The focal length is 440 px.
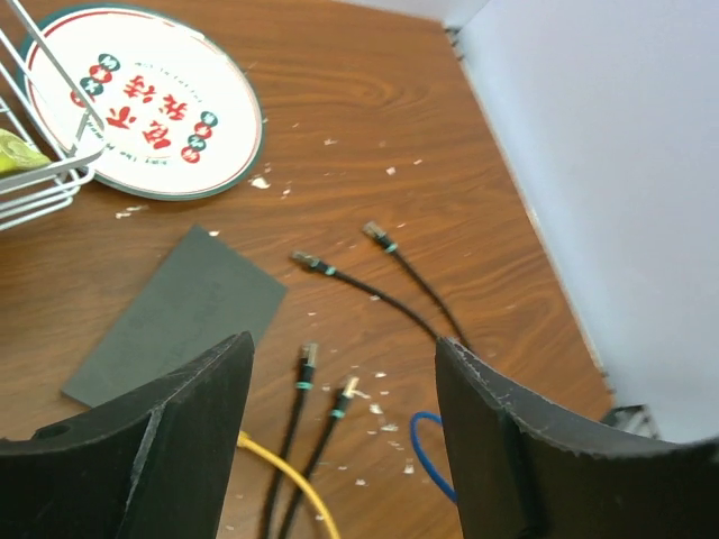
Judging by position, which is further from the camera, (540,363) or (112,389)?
(540,363)

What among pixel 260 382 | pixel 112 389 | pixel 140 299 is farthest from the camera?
pixel 260 382

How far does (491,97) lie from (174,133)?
596 millimetres

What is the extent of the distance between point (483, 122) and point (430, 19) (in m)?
0.202

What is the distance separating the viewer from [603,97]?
0.658m

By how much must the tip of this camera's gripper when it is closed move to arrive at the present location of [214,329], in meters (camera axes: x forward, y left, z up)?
(0.204, 0.115, -0.021)

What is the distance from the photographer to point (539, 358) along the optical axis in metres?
0.614

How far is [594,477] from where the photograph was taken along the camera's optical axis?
48 mm

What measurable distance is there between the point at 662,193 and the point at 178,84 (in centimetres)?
64.9

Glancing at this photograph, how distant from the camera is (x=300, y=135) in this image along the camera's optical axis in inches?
19.65

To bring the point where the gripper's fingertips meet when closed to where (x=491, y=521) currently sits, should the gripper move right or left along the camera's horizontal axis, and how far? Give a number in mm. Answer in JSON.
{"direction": "right", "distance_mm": 32}

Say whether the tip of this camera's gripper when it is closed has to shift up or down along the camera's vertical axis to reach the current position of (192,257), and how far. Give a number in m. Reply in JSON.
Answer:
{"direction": "up", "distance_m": 0.037}

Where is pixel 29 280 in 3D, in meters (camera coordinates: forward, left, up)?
(0.314, 0.245, -0.005)

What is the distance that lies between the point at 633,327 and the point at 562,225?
20.0cm

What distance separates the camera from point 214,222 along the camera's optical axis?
40.7cm

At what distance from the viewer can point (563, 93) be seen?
0.701m

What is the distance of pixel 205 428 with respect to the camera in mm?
104

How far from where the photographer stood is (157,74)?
0.416 metres

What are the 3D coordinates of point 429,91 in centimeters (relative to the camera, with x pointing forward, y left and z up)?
(67.1, -9.7, 27.9)

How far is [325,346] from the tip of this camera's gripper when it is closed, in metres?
0.288

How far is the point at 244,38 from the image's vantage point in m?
0.498

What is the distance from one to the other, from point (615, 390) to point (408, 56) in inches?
25.43

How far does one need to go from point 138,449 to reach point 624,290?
76.9 centimetres

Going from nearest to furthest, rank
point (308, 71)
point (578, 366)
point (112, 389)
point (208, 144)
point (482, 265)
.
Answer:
point (112, 389)
point (208, 144)
point (308, 71)
point (482, 265)
point (578, 366)

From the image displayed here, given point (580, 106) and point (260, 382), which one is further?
point (580, 106)

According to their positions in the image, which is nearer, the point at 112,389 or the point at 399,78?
the point at 112,389

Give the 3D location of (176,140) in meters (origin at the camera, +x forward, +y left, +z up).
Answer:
(0.406, 0.177, 0.123)
